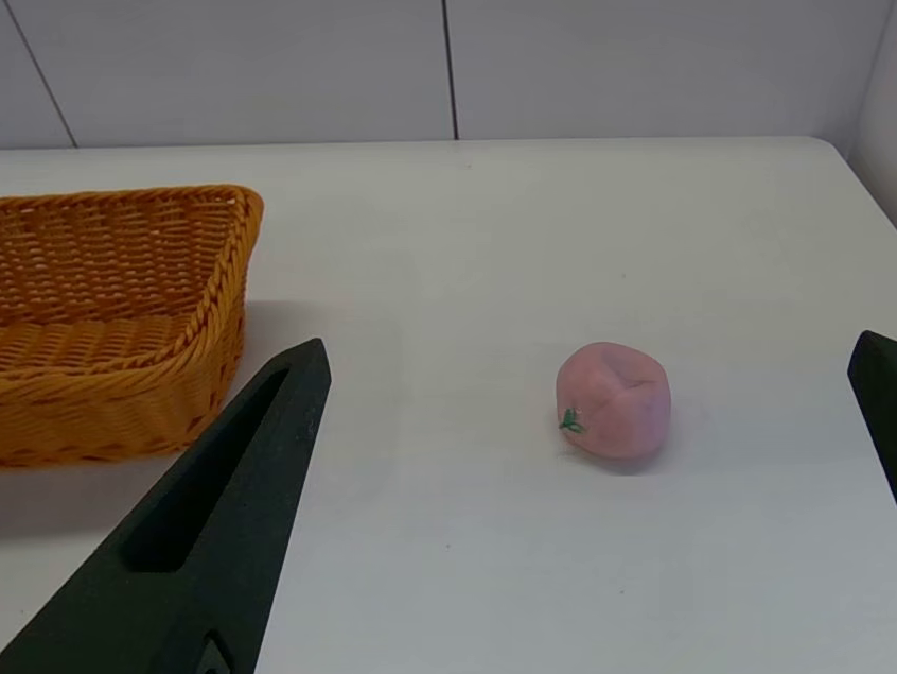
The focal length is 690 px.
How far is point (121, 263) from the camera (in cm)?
45.7
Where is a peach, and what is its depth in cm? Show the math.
Location: (613, 401)
Edge pixels: (613, 343), (613, 462)
Span in pixels = 462 − 343 = 119 px
Actual span ≈ 6.5 cm
Distance from the camera = focal length × actual span ÷ span in pixels = 690 × 6.5 ÷ 119 = 37.7 cm
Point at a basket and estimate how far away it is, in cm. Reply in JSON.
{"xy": [36, 318], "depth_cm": 47.5}
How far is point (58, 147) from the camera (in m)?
0.67
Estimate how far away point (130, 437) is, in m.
0.37
